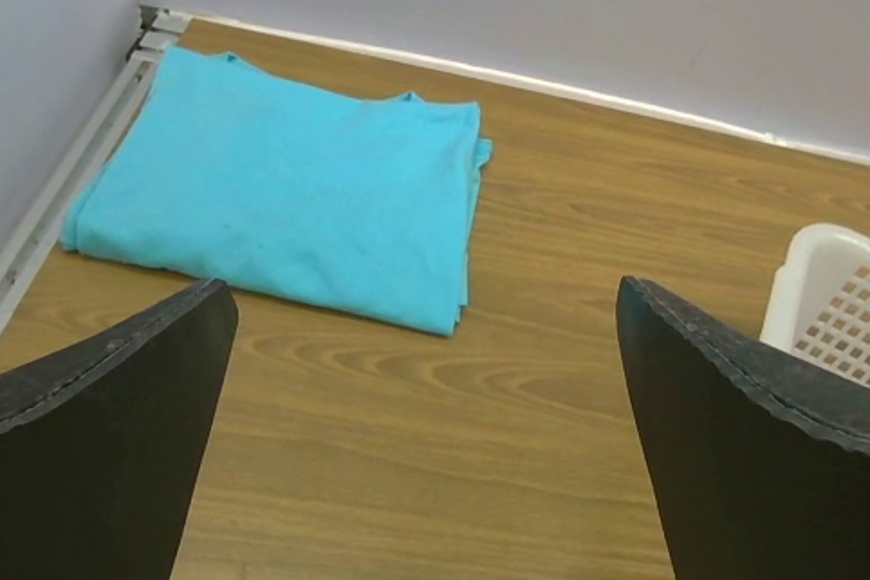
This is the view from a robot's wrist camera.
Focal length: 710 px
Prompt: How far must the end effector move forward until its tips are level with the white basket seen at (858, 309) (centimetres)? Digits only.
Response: 16.5

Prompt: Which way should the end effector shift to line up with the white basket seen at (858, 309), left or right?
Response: right

